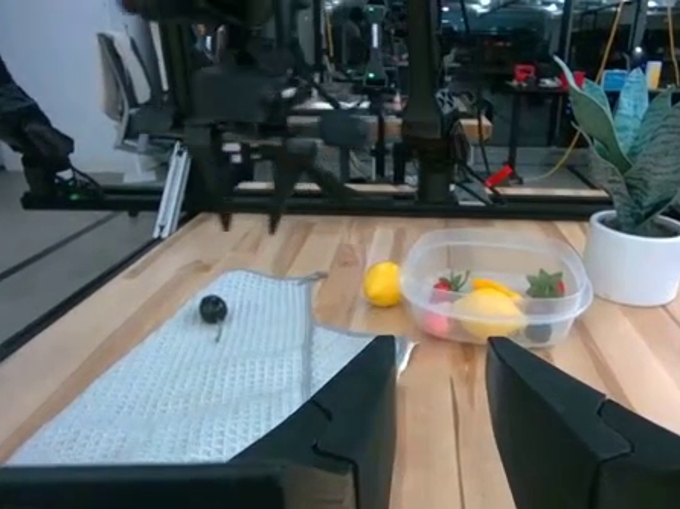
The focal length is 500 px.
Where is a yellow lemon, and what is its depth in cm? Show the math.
Pixel: (380, 287)
Edges: (381, 262), (381, 305)
Apparent span = 305 - 262 = 43 px
Real span: about 4.1 cm
Distance = focal length * real span / apparent span = 500 * 4.1 / 43 = 47.7 cm
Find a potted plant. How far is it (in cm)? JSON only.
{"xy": [647, 144], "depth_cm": 43.3}
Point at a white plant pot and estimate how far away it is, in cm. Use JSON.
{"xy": [633, 264], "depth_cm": 48.1}
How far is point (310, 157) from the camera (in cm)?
40.9
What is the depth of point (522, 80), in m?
4.10
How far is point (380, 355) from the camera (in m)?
0.09
